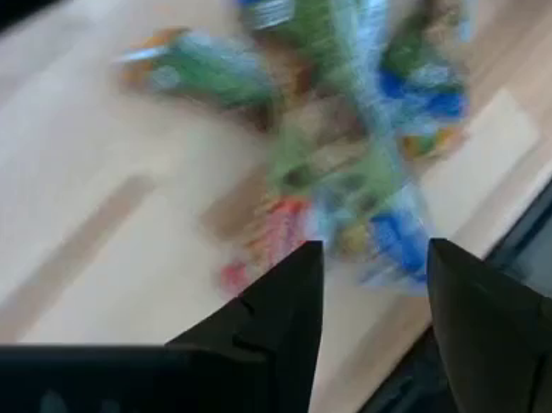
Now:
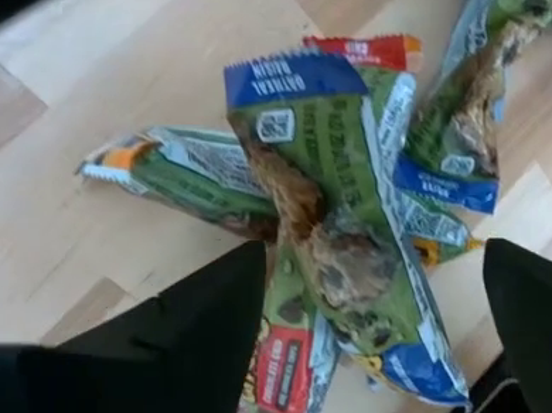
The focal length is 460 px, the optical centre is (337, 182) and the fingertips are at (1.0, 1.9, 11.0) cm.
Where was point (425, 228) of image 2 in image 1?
[405, 124]
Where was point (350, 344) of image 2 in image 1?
[343, 209]
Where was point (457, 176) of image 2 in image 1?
[434, 84]
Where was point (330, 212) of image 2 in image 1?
[319, 81]
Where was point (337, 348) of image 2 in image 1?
[333, 220]
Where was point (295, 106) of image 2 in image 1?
out of view
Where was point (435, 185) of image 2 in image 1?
[414, 95]
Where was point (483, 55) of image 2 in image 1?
out of view
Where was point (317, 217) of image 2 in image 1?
[308, 84]
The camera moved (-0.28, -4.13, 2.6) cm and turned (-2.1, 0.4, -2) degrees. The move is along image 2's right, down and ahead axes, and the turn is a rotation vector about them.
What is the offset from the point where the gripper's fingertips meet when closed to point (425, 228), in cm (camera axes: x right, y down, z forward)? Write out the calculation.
Same point in image 1: (405, 124)
Lens distortion: small
Without the rotation = (405, 124) rotated by (2.1, -0.4, 2) degrees = (404, 109)
Shift in y = 109 − 228 = -119 px
Pixels from centre = 109 − 182 = -73 px
Depth = (focal length × move down − pixels from centre × move ahead) ÷ shift = (460 × (-4.13) − (-73) × 2.6) ÷ (-119) = (-1899.8 − (-189.8)) ÷ (-119) = -1710 ÷ (-119) = 14.4 cm
Right of the camera = (x − centre x) × depth ÷ focal length = (425 − 337) × 14.4 ÷ 460 = 2.8 cm
Down from the camera = (y − centre y) × depth ÷ focal length = (228 − 182) × 14.4 ÷ 460 = 1.4 cm
Offset = (right, down, depth) − fingertips = (2.8, 1.4, 14.4) − (1.0, 1.9, 11.0) = (1.8, -0.5, 3.4) cm
Between the fingers? no
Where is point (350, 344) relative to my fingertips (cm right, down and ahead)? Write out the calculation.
Same point in image 1: (343, 209)
Lens distortion: small
Without the rotation = (343, 209) rotated by (2.1, -0.4, 2) degrees = (339, 192)
Shift in y = 192 − 344 = -152 px
Pixels from centre = 192 − 182 = 10 px
Depth = (focal length × move down − pixels from centre × move ahead) ÷ shift = (460 × (-4.13) − 10 × 2.6) ÷ (-152) = (-1899.8 − 26) ÷ (-152) = -1925.8 ÷ (-152) = 12.7 cm
Right of the camera = (x − centre x) × depth ÷ focal length = (350 − 337) × 12.7 ÷ 460 = 0.4 cm
Down from the camera = (y − centre y) × depth ÷ focal length = (344 − 182) × 12.7 ÷ 460 = 4.5 cm
Offset = (right, down, depth) − fingertips = (0.4, 4.5, 12.7) − (1.0, 1.9, 11.0) = (-0.6, 2.6, 1.7) cm
Between the fingers? no
